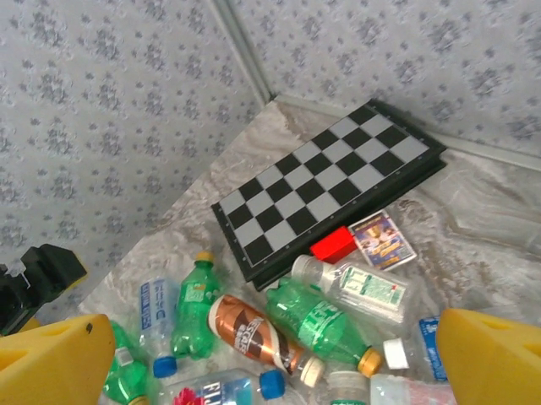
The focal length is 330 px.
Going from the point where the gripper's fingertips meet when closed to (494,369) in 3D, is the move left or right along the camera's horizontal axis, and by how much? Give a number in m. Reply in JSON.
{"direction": "right", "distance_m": 0.047}

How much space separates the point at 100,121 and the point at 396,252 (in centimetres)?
55.2

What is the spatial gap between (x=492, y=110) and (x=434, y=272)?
25.3 centimetres

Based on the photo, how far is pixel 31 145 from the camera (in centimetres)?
54.1

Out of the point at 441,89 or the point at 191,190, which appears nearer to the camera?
the point at 441,89

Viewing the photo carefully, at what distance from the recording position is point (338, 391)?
14.06 inches

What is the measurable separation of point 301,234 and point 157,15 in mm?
478

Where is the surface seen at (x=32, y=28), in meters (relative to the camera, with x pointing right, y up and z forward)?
(-0.356, 0.260, 0.487)

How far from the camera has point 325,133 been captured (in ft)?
1.955

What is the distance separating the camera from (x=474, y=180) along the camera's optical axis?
0.482 metres

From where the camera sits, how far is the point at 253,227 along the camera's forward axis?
536 millimetres

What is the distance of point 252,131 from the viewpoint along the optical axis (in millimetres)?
751

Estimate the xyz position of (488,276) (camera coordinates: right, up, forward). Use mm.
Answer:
(268, -91, 404)

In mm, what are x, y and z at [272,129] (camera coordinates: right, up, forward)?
(2, 162, 728)

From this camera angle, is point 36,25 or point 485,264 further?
point 36,25

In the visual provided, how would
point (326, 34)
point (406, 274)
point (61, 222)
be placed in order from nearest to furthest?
point (406, 274) → point (326, 34) → point (61, 222)

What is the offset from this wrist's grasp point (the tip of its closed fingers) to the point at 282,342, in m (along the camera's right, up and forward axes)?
(0.013, -0.139, 0.319)

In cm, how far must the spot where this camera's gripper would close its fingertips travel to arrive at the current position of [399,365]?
32.4

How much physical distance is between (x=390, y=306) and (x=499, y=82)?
33.3cm

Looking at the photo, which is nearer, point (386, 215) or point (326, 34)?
point (386, 215)

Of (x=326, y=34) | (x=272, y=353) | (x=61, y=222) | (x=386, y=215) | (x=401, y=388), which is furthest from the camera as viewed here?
(x=61, y=222)

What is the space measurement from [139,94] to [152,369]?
0.484 metres

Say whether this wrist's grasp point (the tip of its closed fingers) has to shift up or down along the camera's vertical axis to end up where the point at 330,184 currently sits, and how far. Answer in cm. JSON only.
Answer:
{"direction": "up", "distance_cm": 6.5}

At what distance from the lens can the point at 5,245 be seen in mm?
568

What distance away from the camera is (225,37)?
0.708m

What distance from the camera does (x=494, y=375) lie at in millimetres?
71

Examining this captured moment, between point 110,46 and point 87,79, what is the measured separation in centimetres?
7.0
